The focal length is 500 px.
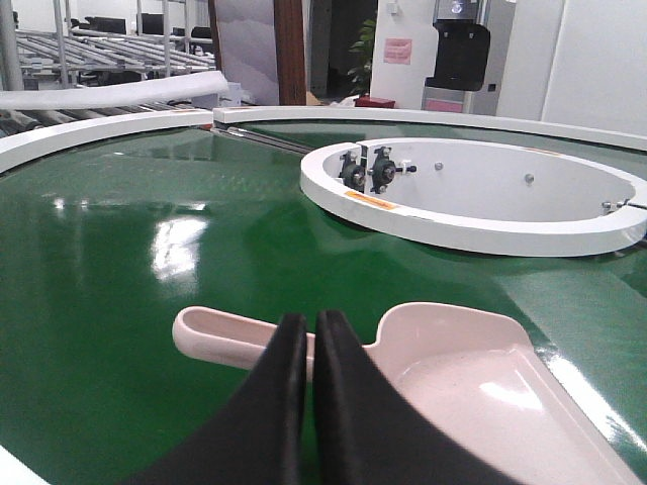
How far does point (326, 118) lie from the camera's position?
5.429 ft

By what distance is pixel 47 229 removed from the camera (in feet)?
2.041

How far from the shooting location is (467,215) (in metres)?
1.144

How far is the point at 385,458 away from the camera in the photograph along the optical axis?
63 millimetres

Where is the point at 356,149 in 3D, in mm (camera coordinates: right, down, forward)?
(99, -149, 1025)

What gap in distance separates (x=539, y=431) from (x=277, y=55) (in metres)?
1.807

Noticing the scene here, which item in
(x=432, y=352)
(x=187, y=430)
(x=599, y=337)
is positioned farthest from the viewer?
(x=599, y=337)

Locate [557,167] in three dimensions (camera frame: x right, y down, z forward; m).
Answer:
(0.519, -0.113, 1.045)

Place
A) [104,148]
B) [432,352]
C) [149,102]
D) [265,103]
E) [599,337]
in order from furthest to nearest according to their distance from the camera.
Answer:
1. [265,103]
2. [149,102]
3. [104,148]
4. [599,337]
5. [432,352]

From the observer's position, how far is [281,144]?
1.204 metres

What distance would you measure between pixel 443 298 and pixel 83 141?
2.779ft

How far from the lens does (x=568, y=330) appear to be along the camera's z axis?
468 millimetres

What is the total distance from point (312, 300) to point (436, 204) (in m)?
0.731

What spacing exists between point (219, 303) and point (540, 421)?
0.285 m

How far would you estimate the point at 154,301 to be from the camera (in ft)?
1.562

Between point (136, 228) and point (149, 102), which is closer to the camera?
point (136, 228)

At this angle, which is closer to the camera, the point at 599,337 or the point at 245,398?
the point at 245,398

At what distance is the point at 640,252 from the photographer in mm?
664

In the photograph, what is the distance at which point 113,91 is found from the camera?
5.701 feet

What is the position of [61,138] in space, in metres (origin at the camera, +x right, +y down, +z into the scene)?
(-0.483, -0.162, 0.989)

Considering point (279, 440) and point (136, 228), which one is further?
point (136, 228)

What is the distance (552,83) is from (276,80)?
236.3 centimetres

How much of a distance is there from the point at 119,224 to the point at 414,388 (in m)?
0.446
